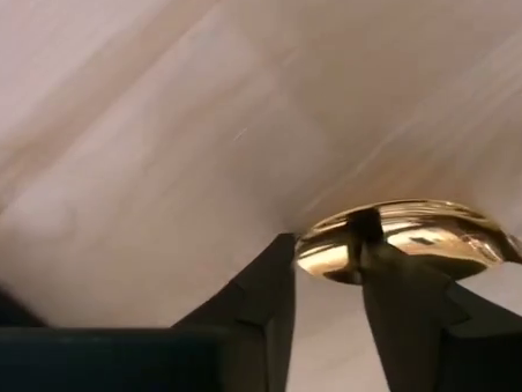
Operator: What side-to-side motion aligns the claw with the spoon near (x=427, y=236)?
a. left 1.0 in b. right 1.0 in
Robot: b. right 1.0 in
